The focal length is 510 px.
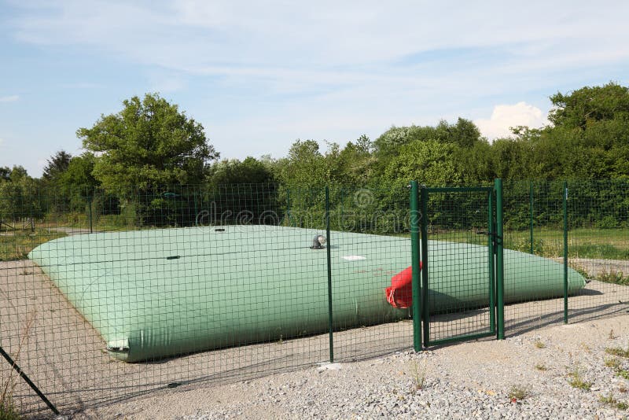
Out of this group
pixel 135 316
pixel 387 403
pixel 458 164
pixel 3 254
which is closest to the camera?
pixel 387 403

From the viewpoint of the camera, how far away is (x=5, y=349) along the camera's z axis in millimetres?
7273

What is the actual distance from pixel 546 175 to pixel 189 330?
21276 mm

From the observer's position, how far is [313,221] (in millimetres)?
11688

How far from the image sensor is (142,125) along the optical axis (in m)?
32.0

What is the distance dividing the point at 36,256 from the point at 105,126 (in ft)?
72.0

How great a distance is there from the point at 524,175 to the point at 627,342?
18528 mm

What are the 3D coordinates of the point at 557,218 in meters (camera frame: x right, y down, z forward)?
(5.90, 0.20, 12.48)

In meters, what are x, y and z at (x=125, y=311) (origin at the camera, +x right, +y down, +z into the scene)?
(-2.32, 1.24, 6.29)

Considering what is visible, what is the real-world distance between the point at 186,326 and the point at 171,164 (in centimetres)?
2733

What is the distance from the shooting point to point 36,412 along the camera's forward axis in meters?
4.76

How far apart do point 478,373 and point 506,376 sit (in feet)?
0.93

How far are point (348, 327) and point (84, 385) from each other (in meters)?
3.69

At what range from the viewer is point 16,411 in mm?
4504

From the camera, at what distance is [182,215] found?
7.16 m

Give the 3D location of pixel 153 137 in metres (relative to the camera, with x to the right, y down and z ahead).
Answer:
(-10.05, -4.54, 32.06)

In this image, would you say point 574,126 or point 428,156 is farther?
point 574,126

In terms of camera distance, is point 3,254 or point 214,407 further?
point 3,254

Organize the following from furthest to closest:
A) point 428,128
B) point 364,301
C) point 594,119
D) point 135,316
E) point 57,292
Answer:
point 428,128 > point 594,119 > point 57,292 > point 364,301 > point 135,316

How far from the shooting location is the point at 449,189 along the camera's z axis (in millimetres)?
6289

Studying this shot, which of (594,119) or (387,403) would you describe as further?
(594,119)

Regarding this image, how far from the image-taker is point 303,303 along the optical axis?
7.19 metres

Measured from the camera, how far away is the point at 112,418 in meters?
4.62
